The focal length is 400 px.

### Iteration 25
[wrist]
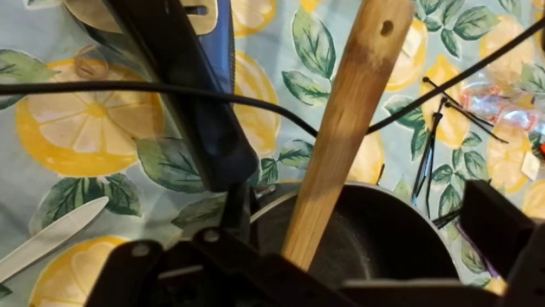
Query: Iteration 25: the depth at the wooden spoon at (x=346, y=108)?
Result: About 16.6 cm.

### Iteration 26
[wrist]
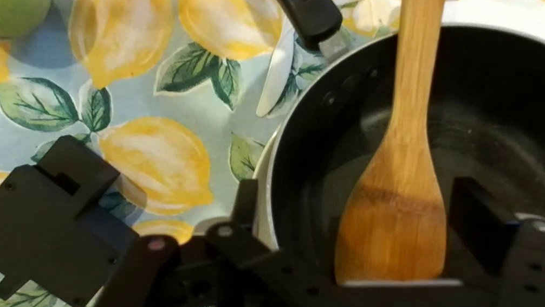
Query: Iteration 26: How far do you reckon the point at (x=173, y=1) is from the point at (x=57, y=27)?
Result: About 8.1 cm.
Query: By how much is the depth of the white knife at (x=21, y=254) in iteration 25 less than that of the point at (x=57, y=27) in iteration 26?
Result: 5.4 cm.
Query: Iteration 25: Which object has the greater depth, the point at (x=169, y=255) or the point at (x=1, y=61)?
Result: The point at (x=1, y=61).
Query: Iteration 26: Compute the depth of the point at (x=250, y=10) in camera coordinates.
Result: About 28.5 cm.
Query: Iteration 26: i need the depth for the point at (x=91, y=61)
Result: About 28.1 cm.
